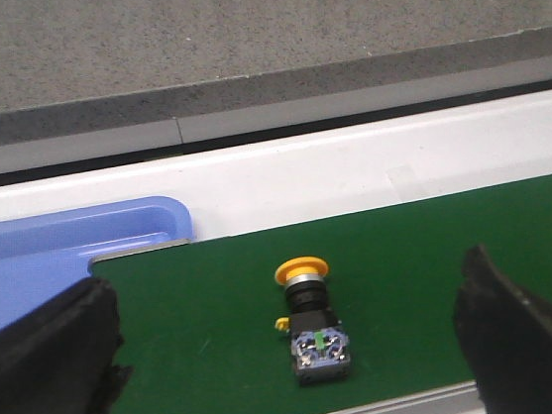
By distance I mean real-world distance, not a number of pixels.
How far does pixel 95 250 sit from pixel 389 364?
284 mm

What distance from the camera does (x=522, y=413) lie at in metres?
0.085

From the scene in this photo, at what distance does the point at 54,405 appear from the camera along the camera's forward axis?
8.3 centimetres

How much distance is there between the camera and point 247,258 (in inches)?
14.61

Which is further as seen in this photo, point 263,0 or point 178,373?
point 263,0

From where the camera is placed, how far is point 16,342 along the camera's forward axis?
0.076m

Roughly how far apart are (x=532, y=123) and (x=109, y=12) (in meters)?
0.486

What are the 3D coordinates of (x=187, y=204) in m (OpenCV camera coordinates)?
(-0.087, -0.003, 0.486)

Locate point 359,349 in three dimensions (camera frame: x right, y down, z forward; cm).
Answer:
(5.5, 9.4, 32.4)

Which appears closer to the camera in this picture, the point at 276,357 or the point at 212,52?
the point at 276,357

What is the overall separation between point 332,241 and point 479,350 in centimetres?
27.4

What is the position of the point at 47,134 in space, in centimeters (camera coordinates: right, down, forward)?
(-21.9, -7.0, 47.6)

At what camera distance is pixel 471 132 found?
541mm

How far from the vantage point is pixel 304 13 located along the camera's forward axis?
1.704ft

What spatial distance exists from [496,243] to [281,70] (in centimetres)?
24.6

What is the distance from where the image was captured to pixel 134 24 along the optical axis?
0.523 metres

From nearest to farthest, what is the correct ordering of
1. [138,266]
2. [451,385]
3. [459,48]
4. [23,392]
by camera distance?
[23,392] < [451,385] < [138,266] < [459,48]

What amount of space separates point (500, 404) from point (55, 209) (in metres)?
0.471

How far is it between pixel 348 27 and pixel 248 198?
206mm

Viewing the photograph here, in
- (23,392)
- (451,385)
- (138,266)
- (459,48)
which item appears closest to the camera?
(23,392)

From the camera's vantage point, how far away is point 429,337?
327 millimetres

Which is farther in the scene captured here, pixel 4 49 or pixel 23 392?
pixel 4 49

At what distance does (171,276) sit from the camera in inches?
14.31
